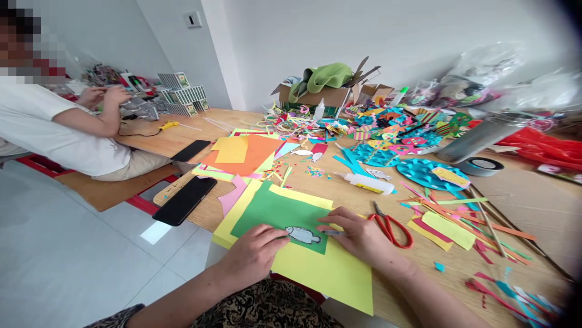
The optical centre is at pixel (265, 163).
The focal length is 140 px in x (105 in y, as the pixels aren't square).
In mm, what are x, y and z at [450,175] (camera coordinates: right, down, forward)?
(487, 41, 375)

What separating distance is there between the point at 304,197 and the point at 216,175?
27.1 centimetres

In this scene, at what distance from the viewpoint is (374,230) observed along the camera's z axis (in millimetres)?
221

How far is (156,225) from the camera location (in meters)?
4.521

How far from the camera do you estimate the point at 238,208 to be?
35.3 cm

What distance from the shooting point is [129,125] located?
82.5cm

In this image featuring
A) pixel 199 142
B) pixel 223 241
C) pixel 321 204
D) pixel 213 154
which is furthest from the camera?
pixel 199 142

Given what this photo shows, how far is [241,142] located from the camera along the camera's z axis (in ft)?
1.843

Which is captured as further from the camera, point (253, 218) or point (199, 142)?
point (199, 142)

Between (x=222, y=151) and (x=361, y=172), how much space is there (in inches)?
18.52

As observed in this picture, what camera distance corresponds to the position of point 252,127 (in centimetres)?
68.9

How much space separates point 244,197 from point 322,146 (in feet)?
1.242

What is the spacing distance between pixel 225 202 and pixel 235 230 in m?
0.091

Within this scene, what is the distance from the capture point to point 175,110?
88.5 centimetres

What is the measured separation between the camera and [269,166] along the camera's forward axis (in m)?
0.459

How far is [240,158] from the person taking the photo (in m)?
0.493

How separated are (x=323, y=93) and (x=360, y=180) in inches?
20.12

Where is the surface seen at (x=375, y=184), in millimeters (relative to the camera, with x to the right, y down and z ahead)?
(275, 69, 357)

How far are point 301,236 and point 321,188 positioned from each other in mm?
165

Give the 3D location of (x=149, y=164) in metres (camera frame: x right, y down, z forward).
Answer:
(-0.637, 0.011, 0.780)

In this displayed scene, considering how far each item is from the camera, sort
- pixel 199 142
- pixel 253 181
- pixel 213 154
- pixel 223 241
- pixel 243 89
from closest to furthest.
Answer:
pixel 223 241 → pixel 253 181 → pixel 213 154 → pixel 199 142 → pixel 243 89

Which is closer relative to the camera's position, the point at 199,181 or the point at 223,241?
the point at 223,241
